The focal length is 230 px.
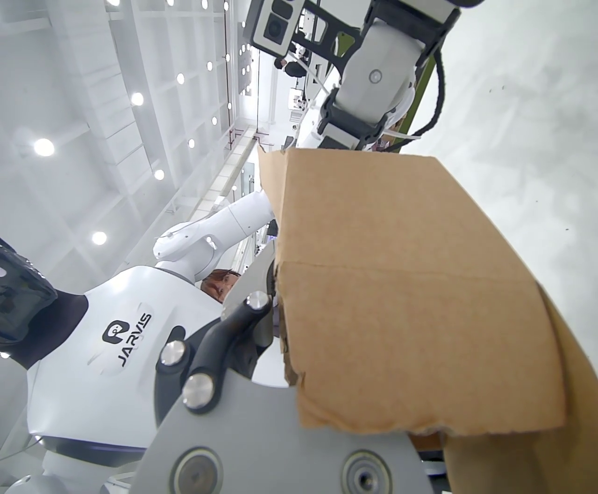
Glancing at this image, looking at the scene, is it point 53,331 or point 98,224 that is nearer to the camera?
point 53,331

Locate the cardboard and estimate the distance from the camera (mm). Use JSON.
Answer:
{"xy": [396, 290], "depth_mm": 58}

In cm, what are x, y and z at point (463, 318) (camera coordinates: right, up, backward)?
(4.5, -2.1, -5.4)

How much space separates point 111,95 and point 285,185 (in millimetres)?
5503

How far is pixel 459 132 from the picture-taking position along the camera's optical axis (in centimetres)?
32.1

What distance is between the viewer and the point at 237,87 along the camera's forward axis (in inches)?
263.91

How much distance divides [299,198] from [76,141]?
5.15 meters

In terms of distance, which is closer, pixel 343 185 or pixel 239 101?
pixel 343 185

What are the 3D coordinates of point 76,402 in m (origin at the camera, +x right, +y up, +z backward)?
(-0.269, -0.211, -0.248)

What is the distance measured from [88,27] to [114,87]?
0.94 meters

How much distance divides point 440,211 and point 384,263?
0.04 m

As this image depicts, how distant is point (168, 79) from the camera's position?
473.4 cm

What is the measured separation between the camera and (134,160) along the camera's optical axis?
14.581 ft

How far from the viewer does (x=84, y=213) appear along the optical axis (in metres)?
3.77

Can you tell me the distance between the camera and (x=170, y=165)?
208.21 inches

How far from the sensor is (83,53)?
3181mm

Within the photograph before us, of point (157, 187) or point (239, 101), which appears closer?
point (157, 187)

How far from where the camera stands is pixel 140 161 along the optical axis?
4576mm
